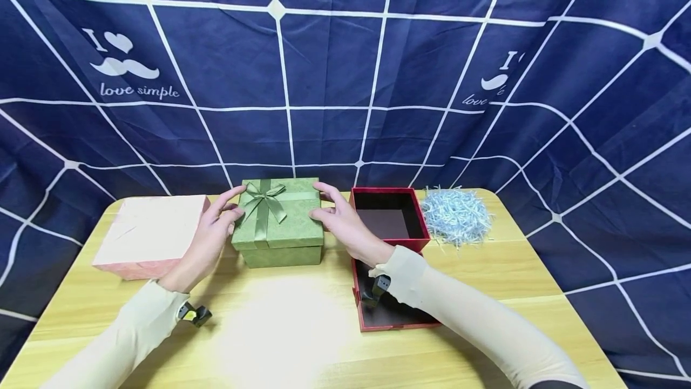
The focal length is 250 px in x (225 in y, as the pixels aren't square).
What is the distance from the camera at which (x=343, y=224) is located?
39.5 centimetres

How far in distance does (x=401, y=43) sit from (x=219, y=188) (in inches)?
20.20

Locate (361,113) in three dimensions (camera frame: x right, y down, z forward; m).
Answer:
(0.048, -0.176, 0.493)

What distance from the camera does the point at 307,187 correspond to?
494 millimetres

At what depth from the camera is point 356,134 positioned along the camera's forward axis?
1.743 feet

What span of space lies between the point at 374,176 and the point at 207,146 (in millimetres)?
392

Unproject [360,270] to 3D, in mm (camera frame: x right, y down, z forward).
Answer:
(46, 167, 495)

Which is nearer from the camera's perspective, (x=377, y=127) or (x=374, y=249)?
(x=374, y=249)

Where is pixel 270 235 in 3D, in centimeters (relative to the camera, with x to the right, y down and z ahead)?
(-11.1, 7.7, 41.7)

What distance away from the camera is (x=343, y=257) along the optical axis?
1.831 feet

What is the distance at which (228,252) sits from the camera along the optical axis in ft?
1.77

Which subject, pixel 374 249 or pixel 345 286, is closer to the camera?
pixel 374 249

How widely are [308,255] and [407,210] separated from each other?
0.28m

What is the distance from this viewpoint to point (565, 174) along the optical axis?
50.4cm

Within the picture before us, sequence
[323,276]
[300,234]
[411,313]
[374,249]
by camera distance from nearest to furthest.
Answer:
[374,249], [300,234], [411,313], [323,276]

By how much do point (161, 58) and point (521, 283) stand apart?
803 millimetres

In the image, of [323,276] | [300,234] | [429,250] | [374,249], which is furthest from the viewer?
[429,250]

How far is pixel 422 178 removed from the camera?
65.3 centimetres

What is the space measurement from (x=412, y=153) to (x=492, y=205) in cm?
31.0

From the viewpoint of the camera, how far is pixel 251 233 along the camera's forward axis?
41.7 cm

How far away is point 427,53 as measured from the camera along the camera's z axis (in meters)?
0.41

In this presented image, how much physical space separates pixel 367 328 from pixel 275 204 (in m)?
0.29

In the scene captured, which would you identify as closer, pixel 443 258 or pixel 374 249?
pixel 374 249
